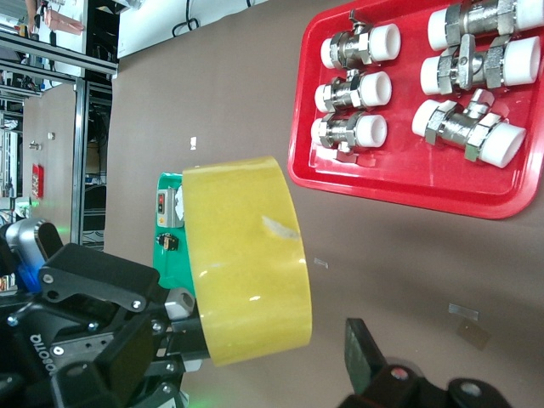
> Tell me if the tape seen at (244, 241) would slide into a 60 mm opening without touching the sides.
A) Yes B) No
A) Yes
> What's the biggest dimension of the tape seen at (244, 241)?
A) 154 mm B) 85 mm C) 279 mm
B) 85 mm
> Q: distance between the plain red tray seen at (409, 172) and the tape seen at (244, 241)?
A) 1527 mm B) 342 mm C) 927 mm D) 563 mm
B) 342 mm
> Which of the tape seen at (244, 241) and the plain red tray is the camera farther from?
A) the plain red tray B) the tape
A) the plain red tray
